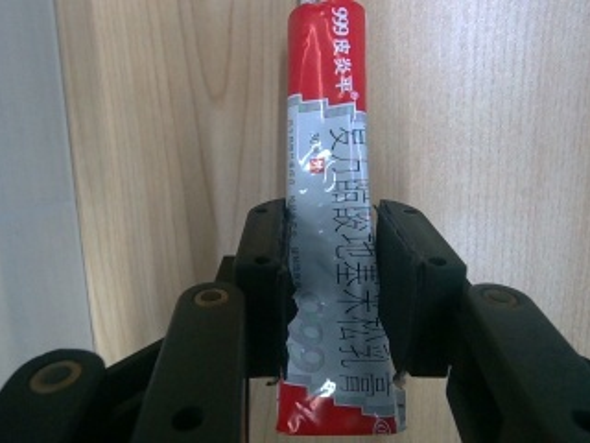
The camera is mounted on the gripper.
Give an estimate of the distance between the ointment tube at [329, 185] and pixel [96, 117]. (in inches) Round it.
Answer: ~4 inches
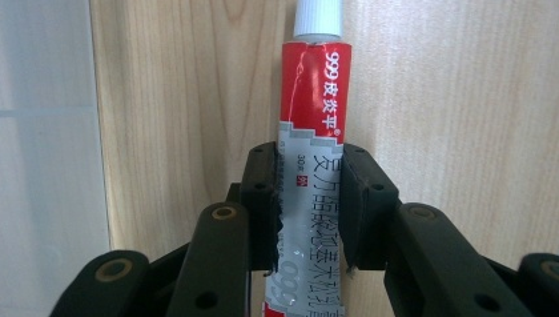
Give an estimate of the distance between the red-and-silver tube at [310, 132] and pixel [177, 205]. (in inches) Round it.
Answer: ~3 inches
